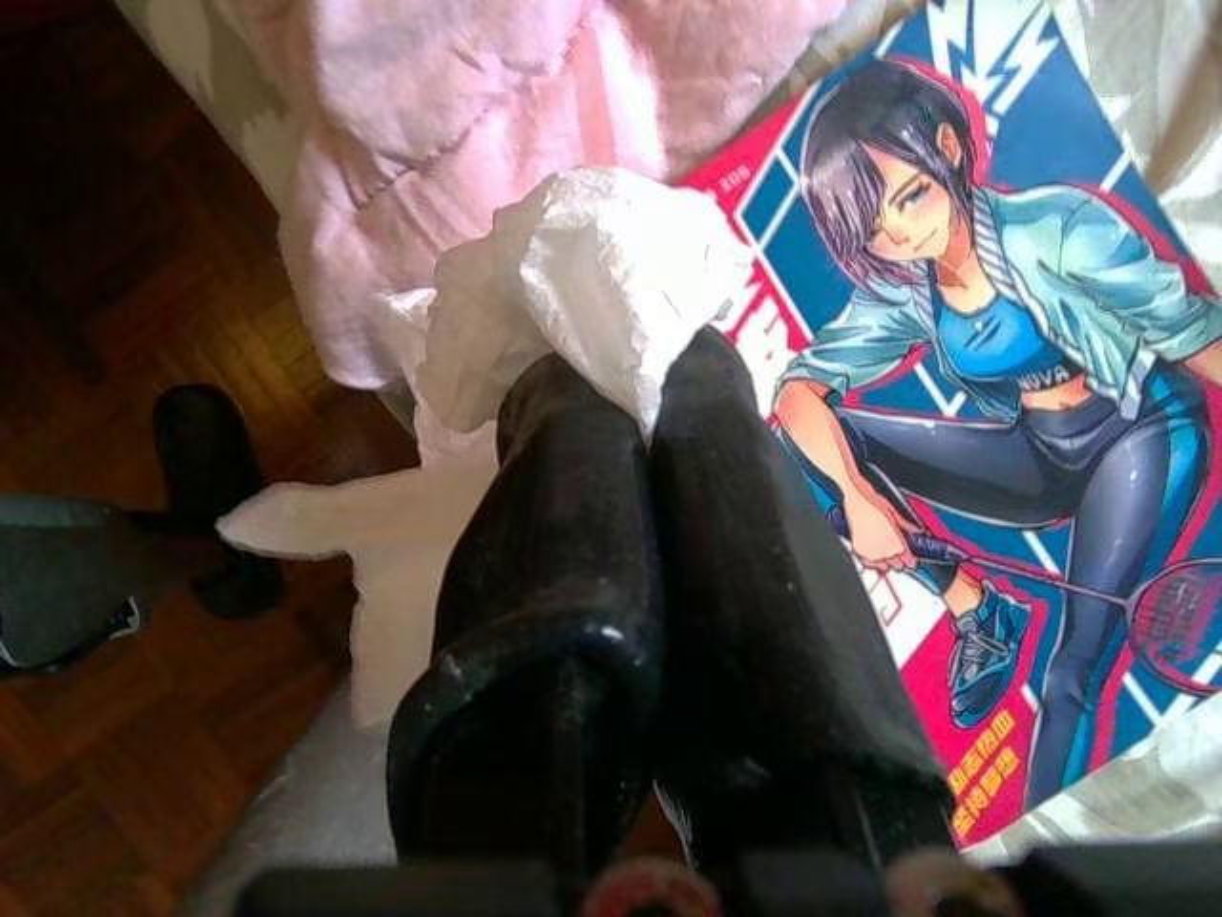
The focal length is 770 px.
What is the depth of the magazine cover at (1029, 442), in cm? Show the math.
Physical size ≈ 21.4 cm
Endpoints: (853, 59), (1159, 723)
Apparent size = √((1159 − 853)² + (723 − 59)²) = 731 px
Distance from the camera = focal length × physical size ÷ apparent size = 770 × 21.4 ÷ 731 = 22.5 cm
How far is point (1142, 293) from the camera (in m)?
0.208
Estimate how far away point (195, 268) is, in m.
0.725
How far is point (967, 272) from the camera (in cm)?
20.9
